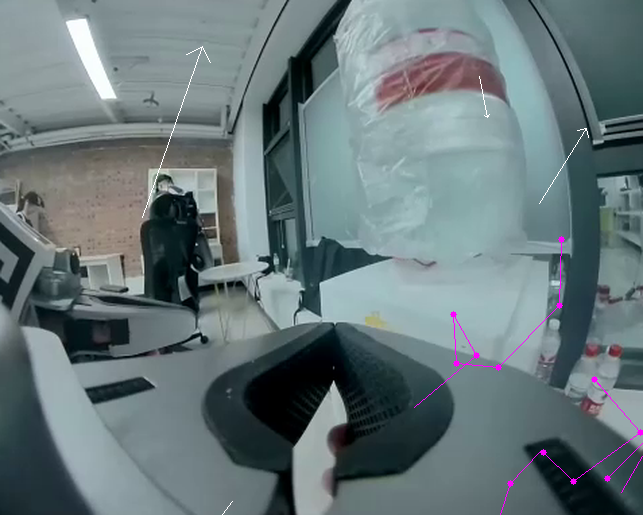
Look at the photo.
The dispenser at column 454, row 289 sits 0.21 m from the camera.
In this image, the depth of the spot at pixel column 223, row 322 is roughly 2.06 m.
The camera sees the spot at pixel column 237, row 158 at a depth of 2.63 m.
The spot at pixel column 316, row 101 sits 1.36 m from the camera.
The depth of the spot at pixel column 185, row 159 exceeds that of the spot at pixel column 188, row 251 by 1.45 m.
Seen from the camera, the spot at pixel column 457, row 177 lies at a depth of 0.17 m.
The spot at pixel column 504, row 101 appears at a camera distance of 0.15 m.
